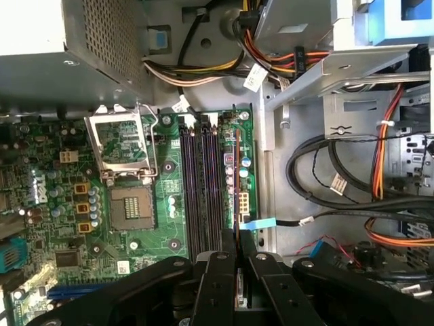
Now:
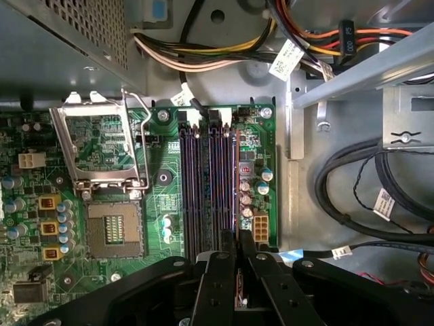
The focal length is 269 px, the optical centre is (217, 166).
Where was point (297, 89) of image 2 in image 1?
[268, 96]
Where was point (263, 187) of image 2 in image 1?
[243, 172]
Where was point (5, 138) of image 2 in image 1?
[47, 141]
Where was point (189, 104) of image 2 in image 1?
[186, 110]
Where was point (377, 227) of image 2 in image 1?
[333, 200]
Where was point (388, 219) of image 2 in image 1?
[341, 194]
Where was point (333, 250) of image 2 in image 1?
[301, 220]
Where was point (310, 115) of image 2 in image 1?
[279, 116]
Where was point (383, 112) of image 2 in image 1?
[324, 112]
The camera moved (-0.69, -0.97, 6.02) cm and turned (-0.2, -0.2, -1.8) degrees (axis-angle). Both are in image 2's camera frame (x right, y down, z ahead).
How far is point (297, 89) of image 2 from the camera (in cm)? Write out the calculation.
In image 1: (268, 96)
Lens distortion: small
Without the rotation = (268, 96) rotated by (0.2, 0.2, 1.8) degrees = (271, 97)
Shift in x = 271 - 297 = -26 px
Pixels from centre = 271 - 217 = 54 px
Depth = (focal length * move right - pixels from centre * move ahead) / shift = (269 * (-0.69) - 54 * 6.02) / (-26) = (-185.61 - 325.08) / (-26) = -510.69 / (-26) = 19.6 cm
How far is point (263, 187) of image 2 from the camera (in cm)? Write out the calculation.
In image 1: (243, 172)
Lens distortion: small
Without the rotation = (243, 172) rotated by (0.2, 0.2, 1.8) degrees = (244, 172)
Shift in x = 244 - 263 = -19 px
Pixels from centre = 244 - 217 = 27 px
Depth = (focal length * move right - pixels from centre * move ahead) / shift = (269 * (-0.69) - 27 * 6.02) / (-19) = (-185.61 - 162.54) / (-19) = -348.15 / (-19) = 18.3 cm
